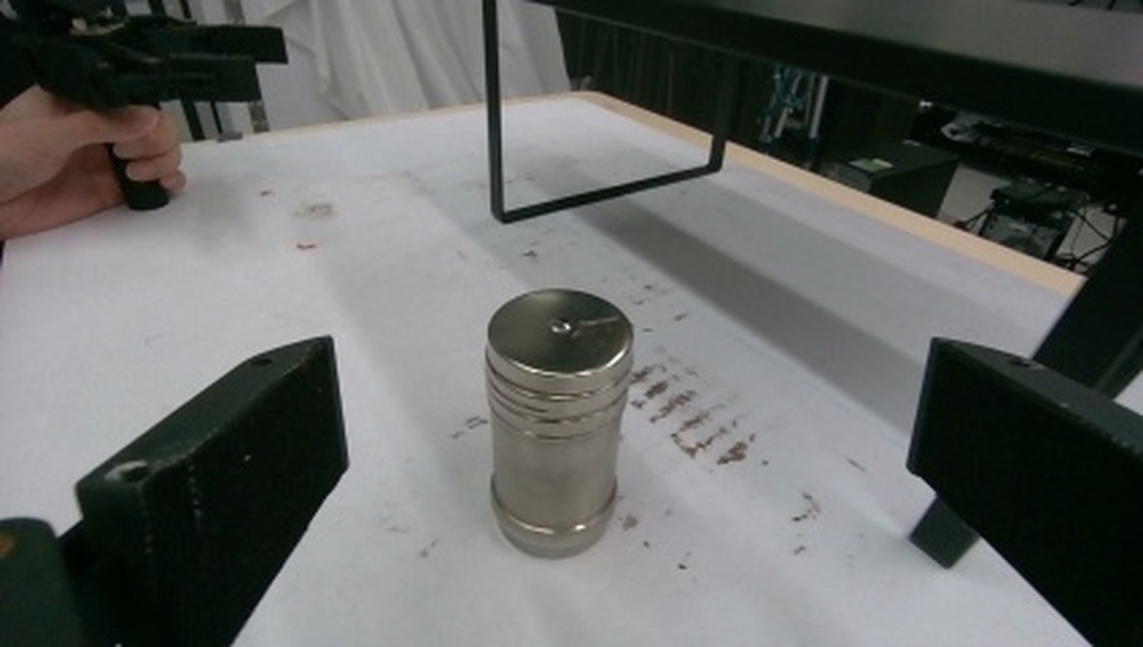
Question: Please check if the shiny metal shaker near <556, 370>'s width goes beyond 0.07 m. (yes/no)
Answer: No.

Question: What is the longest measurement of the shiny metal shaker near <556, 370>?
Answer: 0.085 m.

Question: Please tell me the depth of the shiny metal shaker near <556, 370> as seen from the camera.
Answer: 0.146 m.

